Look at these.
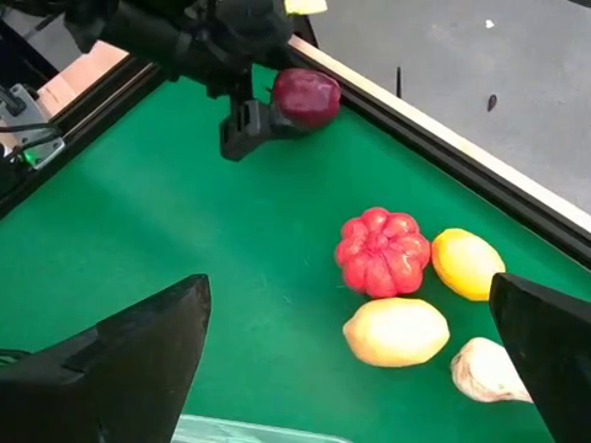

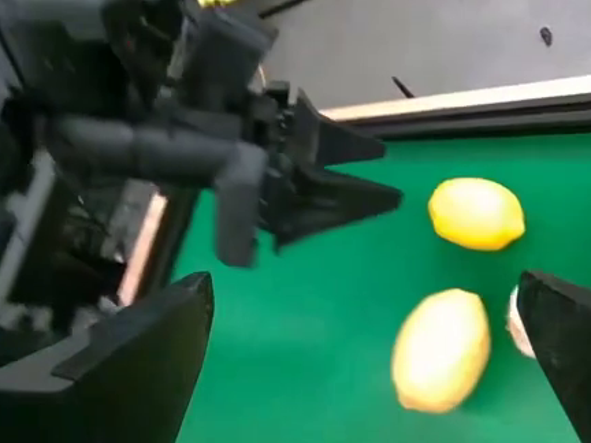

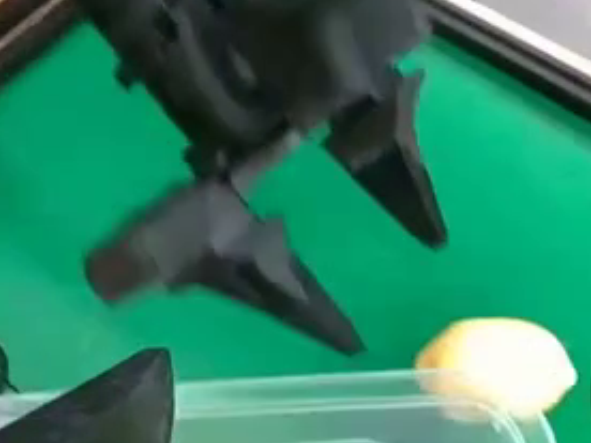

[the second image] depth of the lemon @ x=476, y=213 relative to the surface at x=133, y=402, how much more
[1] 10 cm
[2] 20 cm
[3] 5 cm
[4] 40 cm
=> 2
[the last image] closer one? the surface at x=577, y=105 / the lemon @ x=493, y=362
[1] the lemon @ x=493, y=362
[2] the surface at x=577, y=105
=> 1
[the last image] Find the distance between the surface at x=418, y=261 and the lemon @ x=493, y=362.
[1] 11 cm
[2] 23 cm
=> 1
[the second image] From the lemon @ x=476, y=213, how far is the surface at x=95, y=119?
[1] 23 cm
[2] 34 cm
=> 1
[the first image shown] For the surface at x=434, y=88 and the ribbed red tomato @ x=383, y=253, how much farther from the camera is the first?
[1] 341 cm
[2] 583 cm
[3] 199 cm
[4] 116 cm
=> 4
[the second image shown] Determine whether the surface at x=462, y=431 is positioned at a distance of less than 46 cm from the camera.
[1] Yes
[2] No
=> 1
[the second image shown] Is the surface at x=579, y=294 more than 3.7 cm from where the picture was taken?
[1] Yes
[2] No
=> 1
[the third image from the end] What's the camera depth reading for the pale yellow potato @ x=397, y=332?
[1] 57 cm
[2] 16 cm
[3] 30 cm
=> 3
